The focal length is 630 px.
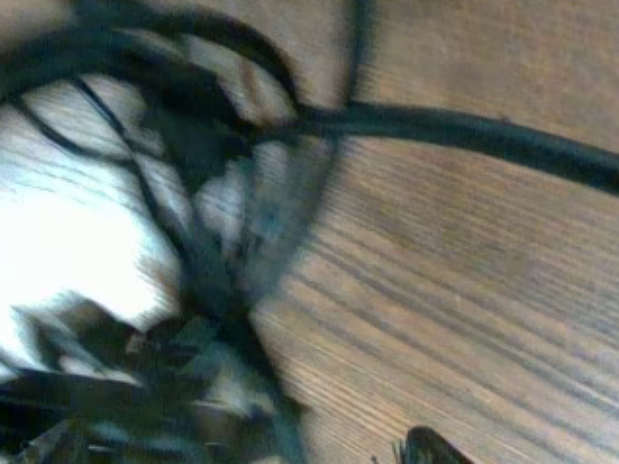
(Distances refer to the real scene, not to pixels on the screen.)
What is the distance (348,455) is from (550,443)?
6.5 centimetres

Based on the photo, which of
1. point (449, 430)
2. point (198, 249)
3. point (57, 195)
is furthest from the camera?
point (57, 195)

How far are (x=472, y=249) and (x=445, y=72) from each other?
1.92 inches

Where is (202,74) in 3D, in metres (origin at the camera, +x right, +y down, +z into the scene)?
(-0.035, -0.052, 0.205)

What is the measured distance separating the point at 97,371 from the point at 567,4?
0.217m

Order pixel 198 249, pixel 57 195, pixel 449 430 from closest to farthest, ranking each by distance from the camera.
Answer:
pixel 449 430, pixel 198 249, pixel 57 195

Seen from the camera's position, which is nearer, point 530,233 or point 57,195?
point 530,233

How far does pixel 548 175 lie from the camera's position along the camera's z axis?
166 mm

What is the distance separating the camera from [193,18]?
0.202 m

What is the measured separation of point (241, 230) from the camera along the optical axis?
0.699ft

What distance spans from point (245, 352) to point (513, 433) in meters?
0.091

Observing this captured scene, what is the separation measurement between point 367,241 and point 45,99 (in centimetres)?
14.2

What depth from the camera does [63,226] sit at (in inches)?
9.93

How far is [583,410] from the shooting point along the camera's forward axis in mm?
177

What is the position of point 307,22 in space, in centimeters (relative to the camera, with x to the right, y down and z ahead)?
(-0.1, -6.1, 18.5)

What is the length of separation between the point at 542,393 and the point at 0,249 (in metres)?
0.228

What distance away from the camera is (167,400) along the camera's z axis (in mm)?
246

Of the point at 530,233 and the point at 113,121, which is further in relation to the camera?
the point at 113,121

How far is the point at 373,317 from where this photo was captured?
0.198 meters

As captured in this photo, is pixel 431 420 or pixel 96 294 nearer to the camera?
pixel 431 420

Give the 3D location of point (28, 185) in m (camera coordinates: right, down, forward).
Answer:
(-0.119, -0.020, 0.256)

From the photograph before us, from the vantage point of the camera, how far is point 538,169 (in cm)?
16.7

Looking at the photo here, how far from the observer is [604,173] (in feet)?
0.528
